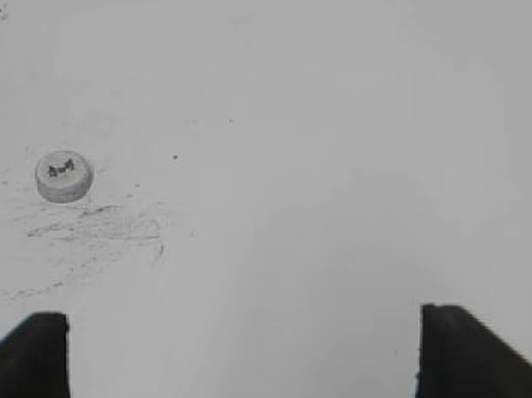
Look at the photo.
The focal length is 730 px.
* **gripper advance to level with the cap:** 29.2 cm.
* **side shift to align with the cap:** Left: 10.0 cm.
